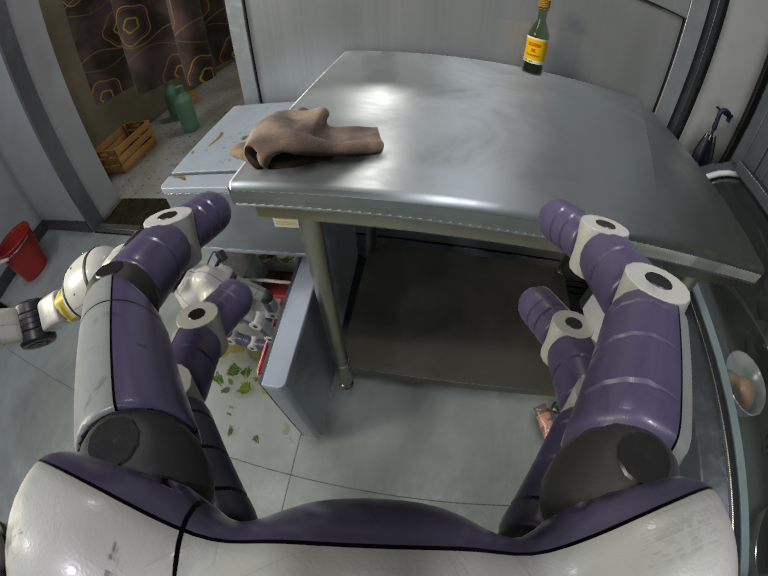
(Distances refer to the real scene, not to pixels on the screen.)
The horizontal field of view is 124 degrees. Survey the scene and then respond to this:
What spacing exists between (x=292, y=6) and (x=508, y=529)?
3.389 ft

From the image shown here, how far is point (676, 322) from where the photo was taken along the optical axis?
0.079 m

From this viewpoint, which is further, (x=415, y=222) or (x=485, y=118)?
(x=485, y=118)

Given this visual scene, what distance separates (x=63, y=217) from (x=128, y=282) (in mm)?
2361

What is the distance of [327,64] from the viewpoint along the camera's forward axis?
0.819 meters

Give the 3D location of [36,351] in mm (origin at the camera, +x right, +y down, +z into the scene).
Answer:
(-1639, 300, 1083)

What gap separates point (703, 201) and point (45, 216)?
9.677 feet

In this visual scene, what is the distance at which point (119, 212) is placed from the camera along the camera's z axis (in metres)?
1.648

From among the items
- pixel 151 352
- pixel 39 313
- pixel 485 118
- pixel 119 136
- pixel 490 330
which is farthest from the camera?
pixel 119 136

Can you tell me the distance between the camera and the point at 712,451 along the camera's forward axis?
0.405 meters

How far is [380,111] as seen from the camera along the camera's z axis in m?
0.509

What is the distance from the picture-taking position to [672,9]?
0.464 m

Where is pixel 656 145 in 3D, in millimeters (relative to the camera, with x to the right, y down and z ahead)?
(528, -276, 507)

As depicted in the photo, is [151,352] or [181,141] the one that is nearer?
[151,352]

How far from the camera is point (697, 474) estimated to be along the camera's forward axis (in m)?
0.406

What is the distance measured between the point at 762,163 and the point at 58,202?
2.927 m

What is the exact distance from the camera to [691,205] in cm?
39.4

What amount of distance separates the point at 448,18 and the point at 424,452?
1.154m

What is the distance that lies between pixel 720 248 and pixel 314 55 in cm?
98.6

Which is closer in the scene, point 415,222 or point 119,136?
point 415,222

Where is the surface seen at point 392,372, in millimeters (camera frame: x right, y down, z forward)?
(23, 226, 931)

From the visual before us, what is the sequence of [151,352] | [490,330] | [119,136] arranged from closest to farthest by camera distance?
[151,352] < [490,330] < [119,136]

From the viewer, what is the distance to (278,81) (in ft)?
2.859
